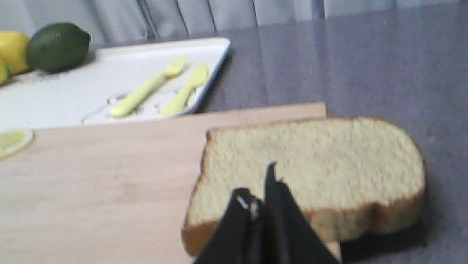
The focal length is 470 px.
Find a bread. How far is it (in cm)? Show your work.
Position in the image: (351, 171)
Edges: (193, 192), (424, 170)
Apparent size = sqrt((424 - 193)^2 + (192 - 170)^2) = 232 px
Real size: about 13.7 cm
Distance = focal length * real size / apparent size = 470 * 13.7 / 232 = 27.8 cm
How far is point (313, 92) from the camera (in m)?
0.487
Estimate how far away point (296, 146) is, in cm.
31.3
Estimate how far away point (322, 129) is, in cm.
33.0
